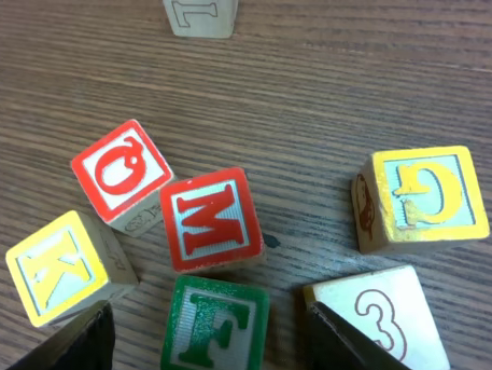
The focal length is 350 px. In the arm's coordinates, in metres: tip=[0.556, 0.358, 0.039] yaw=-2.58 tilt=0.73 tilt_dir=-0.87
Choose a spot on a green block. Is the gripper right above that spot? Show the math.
Green block: pixel (213, 348)
Going straight down, the gripper lands at: (211, 318)
Error right in the picture ≈ 0.001 m
Error up in the picture ≈ -0.009 m
Picture right, in the arm's axes = (cos(yaw), sin(yaw)) = (cos(-2.58), sin(-2.58)) = (-0.846, -0.533)
Picture up, in the arm's axes = (-sin(yaw), cos(yaw)) = (0.533, -0.846)
Move = error right × picture right + error up × picture up = 0.001 × (-0.846, -0.533) + (-0.009) × (0.533, -0.846) = (-0.006, 0.007) m
New position = tip + move = (0.556, 0.358) + (-0.006, 0.007) = (0.550, 0.365) m
Distance to move = √((-0.006)² + 0.007²) = 0.009 m
Lined up (within 0.02 m)? 0.009 < 0.02, so yes
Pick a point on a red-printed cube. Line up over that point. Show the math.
Red-printed cube: pixel (122, 170)
Going straight down, the gripper lands at: (211, 318)
Error right in the picture ≈ -0.032 m
Error up in the picture ≈ 0.049 m
Picture right, in the arm's axes = (cos(yaw), sin(yaw)) = (cos(-2.58), sin(-2.58)) = (-0.846, -0.533)
Picture up, in the arm's axes = (-sin(yaw), cos(yaw)) = (0.533, -0.846)
Move = error right × picture right + error up × picture up = -0.032 × (-0.846, -0.533) + 0.049 × (0.533, -0.846) = (0.053, -0.024) m
New position = tip + move = (0.556, 0.358) + (0.053, -0.024) = (0.609, 0.334) m
Distance to move = √(0.053² + (-0.024)²) = 0.058 m
Lined up already (within 0.02 m)? 0.058 ≥ 0.02, so no
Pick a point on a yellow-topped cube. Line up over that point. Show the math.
Yellow-topped cube: pixel (419, 209)
Going straight down, the gripper lands at: (211, 318)
Error right in the picture ≈ 0.064 m
Error up in the picture ≈ 0.032 m
Picture right, in the arm's axes = (cos(yaw), sin(yaw)) = (cos(-2.58), sin(-2.58)) = (-0.846, -0.533)
Picture up, in the arm's axes = (-sin(yaw), cos(yaw)) = (0.533, -0.846)
Move = error right × picture right + error up × picture up = 0.064 × (-0.846, -0.533) + 0.032 × (0.533, -0.846) = (-0.037, -0.061) m
New position = tip + move = (0.556, 0.358) + (-0.037, -0.061) = (0.519, 0.297) m
Distance to move = √((-0.037)² + (-0.061)²) = 0.071 m
Lined up already (within 0.02 m)? 0.071 ≥ 0.02, so no
